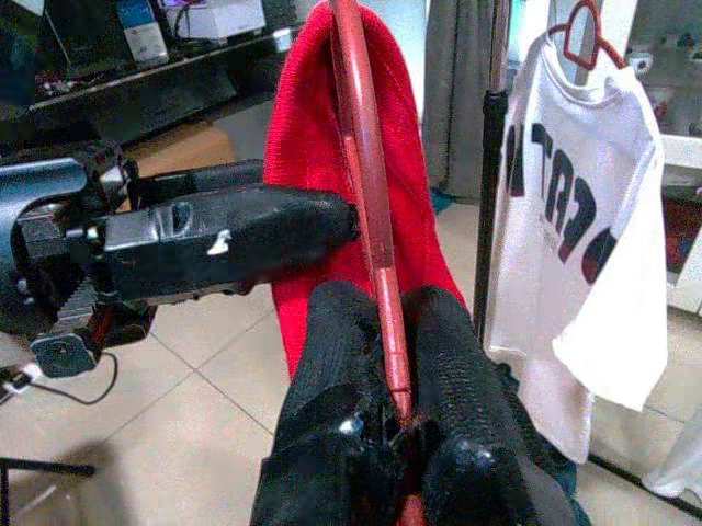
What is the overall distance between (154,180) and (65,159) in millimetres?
42

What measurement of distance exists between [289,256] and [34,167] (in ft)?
0.224

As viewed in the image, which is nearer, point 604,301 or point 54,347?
point 54,347

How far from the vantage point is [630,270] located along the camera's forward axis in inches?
16.44

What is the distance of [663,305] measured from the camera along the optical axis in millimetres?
424

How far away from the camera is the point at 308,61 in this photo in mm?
113

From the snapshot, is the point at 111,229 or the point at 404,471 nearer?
the point at 404,471

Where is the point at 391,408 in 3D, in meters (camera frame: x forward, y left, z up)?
(0.064, -0.006, -0.022)

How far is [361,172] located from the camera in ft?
0.260

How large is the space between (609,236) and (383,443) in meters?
0.491

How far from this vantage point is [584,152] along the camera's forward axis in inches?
19.39

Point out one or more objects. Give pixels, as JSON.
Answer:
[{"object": "red hanger", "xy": [366, 197]}]

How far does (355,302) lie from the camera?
84 mm

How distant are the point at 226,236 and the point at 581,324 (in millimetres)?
425

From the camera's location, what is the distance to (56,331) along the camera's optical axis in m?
0.111

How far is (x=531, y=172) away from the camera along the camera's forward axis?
2.046 ft

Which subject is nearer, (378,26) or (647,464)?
(378,26)

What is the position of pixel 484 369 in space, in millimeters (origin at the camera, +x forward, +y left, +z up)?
(67, -20, -17)
